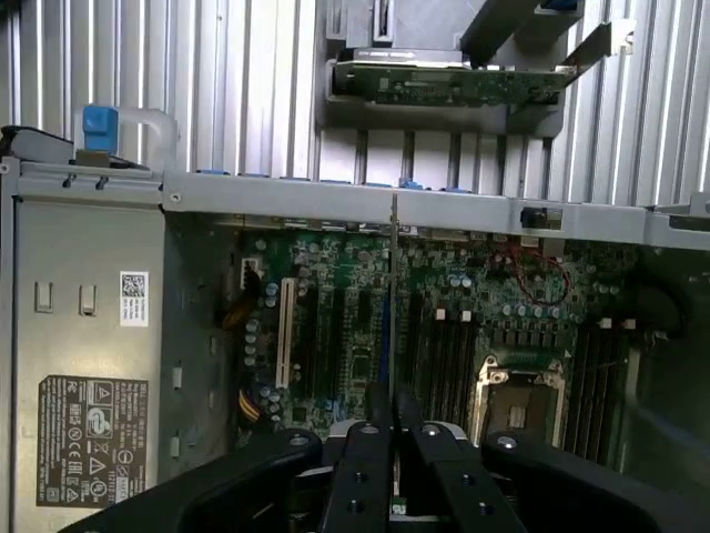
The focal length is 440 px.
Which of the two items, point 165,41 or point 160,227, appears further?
point 165,41

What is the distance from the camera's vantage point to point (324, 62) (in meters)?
0.355

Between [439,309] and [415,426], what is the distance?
0.234m

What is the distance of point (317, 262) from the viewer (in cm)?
35.4

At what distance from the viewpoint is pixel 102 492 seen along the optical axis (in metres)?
0.209

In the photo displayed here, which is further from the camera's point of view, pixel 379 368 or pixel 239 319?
pixel 379 368

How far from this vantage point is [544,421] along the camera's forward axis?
0.372m

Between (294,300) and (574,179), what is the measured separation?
26.1cm

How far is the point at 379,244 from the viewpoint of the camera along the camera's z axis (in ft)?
1.166

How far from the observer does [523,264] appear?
0.358 m

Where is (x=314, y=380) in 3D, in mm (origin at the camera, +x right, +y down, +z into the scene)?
(-33, 89, 360)

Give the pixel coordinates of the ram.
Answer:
[393,300]

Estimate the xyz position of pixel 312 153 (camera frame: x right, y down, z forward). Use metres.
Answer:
(-0.035, -0.098, 0.362)

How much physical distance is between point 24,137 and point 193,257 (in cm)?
9.3

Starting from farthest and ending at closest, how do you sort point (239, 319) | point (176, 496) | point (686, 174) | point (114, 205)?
point (686, 174)
point (239, 319)
point (114, 205)
point (176, 496)

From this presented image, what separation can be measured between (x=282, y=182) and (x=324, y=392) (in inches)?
8.53

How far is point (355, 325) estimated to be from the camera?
14.11 inches

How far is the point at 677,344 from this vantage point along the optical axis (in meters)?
0.325
